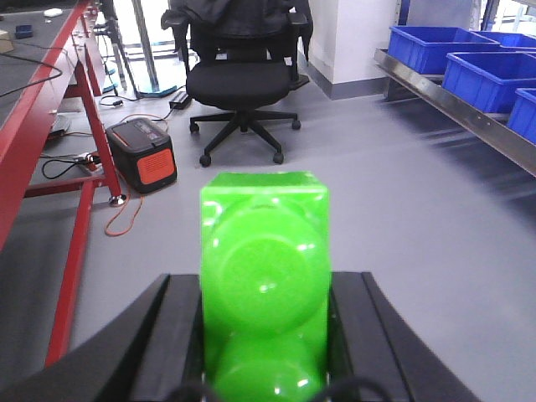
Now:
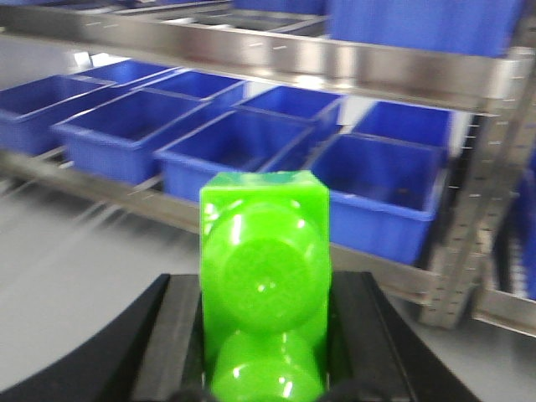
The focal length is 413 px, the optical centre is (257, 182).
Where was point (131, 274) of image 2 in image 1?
[166, 220]
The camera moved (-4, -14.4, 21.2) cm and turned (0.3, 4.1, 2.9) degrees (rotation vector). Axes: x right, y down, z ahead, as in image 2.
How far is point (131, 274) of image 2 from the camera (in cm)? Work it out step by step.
Match in image 1: (166, 220)
Lens distortion: small
Without the rotation = (166, 220) rotated by (-0.3, -4.1, -2.9) degrees = (137, 228)
Disparity in y = 228 - 274 = -46 px
Pixels from centre = 228 - 182 = 46 px
Depth = (focal length * move down - pixels from centre * move ahead) / disparity = (413 * (-14.4) - 46 * 21.2) / (-46) = (-5947.2 - 975.2) / (-46) = -6922.4 / (-46) = 150.5 cm
